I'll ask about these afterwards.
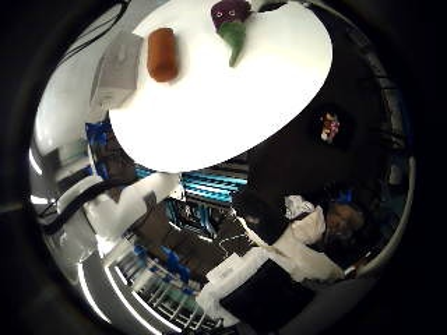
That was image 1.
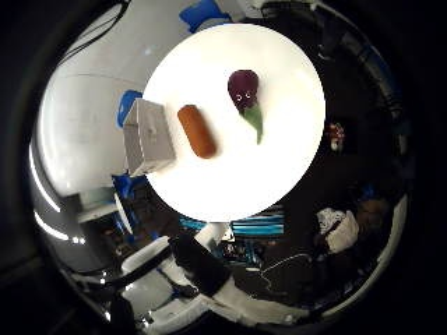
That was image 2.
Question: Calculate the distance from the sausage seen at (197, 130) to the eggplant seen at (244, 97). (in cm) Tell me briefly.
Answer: Around 17.1 centimetres.

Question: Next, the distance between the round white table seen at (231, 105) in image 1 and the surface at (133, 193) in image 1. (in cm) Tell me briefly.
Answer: Around 33.3 centimetres.

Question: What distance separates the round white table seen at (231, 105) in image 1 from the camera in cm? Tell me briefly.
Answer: Depth: 19.9 centimetres.

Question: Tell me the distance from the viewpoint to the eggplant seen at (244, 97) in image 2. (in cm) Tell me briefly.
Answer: Depth: 24.6 centimetres.

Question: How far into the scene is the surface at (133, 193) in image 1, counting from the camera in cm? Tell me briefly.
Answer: 23.0 centimetres from the camera.

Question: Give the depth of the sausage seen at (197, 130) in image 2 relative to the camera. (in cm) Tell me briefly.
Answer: About 31.5 centimetres from the camera.

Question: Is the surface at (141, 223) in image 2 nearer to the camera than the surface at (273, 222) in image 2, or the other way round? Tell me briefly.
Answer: Going with the surface at (273, 222) in image 2.

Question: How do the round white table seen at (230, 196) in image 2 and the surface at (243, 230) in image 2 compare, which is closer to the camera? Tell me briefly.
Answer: The closer one is the round white table seen at (230, 196) in image 2.

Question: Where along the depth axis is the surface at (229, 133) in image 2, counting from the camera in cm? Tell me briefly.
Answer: Roughly 34.1 centimetres from the viewpoint.

